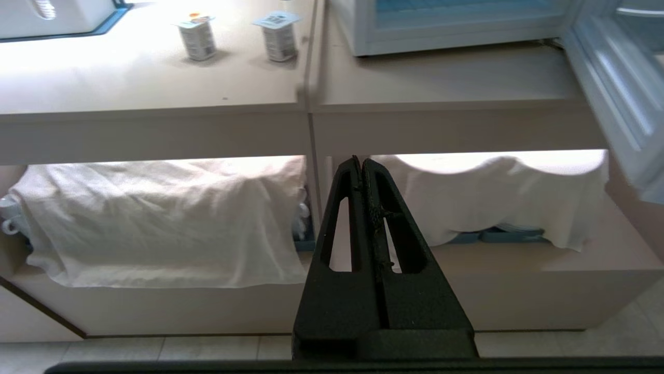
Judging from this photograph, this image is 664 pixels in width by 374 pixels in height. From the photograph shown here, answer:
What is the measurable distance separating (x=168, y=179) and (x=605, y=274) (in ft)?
3.67

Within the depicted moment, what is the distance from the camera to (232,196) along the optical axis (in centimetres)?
78.1

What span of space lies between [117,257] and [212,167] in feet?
1.16

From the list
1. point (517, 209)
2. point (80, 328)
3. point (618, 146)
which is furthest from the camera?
point (80, 328)

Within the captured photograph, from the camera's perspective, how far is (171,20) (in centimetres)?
73.1

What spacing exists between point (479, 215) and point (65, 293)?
109.8 cm

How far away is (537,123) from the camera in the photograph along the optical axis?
19.45 inches

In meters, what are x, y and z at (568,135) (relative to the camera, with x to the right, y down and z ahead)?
(0.359, -0.080, 0.512)

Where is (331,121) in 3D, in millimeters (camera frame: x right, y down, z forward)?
(-3, -97, 496)

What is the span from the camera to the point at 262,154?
547mm

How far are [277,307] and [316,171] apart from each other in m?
0.55

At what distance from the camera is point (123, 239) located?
2.792 feet

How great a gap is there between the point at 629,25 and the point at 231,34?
640 millimetres

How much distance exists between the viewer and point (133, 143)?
52.3cm

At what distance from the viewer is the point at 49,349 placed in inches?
43.99

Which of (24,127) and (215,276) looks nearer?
(24,127)

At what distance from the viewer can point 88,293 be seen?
900 millimetres

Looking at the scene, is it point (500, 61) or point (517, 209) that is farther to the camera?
point (517, 209)

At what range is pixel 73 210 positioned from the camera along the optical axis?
827 millimetres

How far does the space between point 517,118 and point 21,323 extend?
1.39 m

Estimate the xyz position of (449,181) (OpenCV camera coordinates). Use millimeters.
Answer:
(254, -15, 740)

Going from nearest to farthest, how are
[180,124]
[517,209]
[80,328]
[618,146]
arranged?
[618,146], [180,124], [517,209], [80,328]

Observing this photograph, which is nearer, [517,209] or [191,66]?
[191,66]
